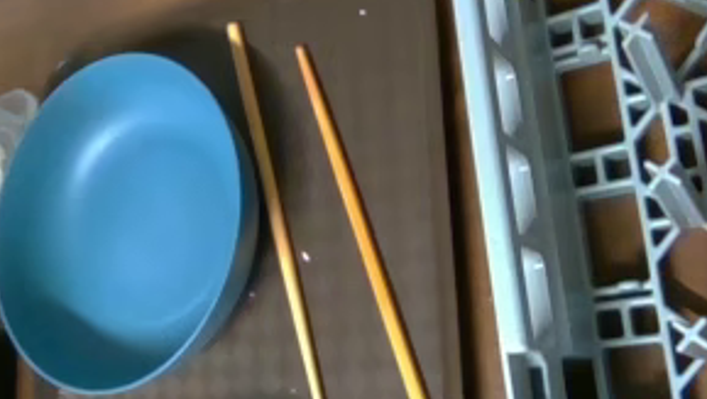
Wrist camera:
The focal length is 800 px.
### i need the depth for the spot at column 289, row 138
45.6 cm

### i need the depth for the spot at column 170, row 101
47.9 cm

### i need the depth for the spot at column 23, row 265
49.7 cm

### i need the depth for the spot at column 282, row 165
45.5 cm

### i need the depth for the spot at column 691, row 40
36.3 cm

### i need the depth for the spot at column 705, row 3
35.3 cm

